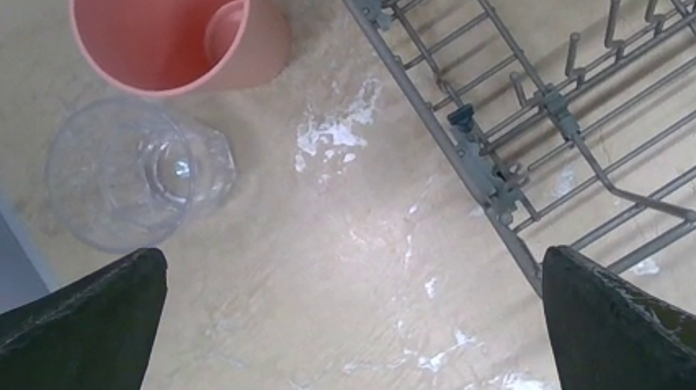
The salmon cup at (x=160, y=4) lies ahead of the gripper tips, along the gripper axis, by 22.3 cm.
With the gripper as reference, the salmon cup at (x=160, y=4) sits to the left.
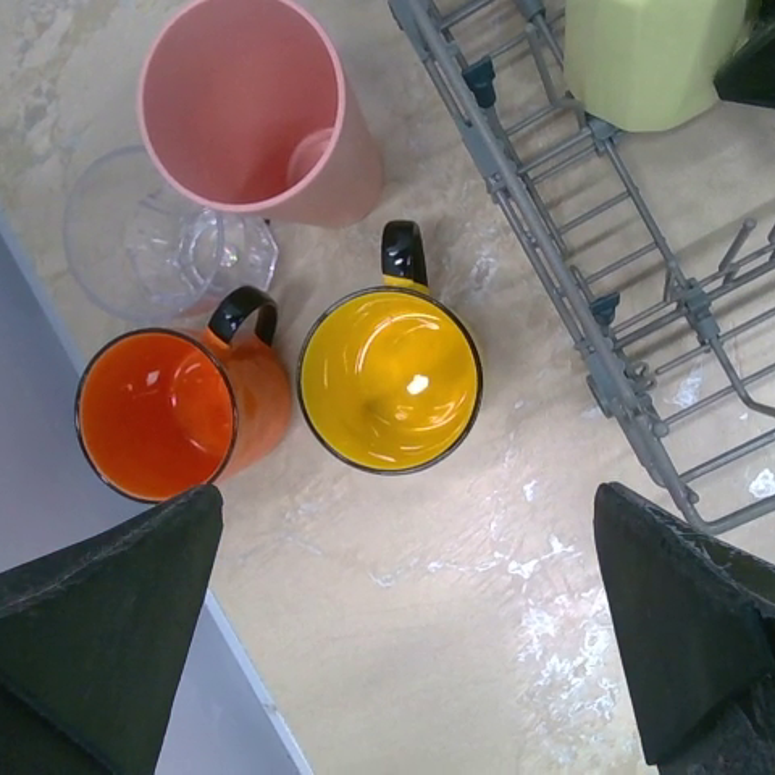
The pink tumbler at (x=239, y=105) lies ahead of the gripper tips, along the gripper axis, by 22.7 cm.
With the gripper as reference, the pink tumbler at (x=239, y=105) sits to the left.
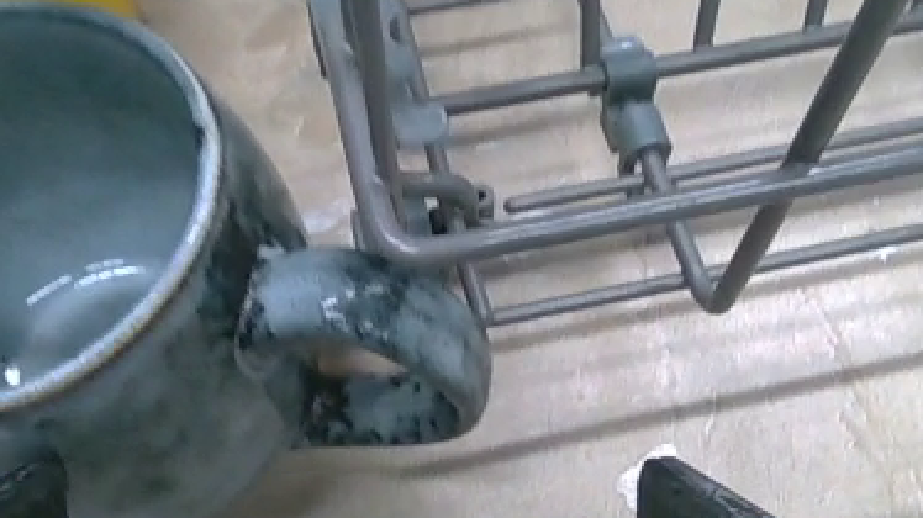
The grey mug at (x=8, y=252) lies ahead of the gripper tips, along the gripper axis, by 7.4 cm.
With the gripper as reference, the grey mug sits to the left.
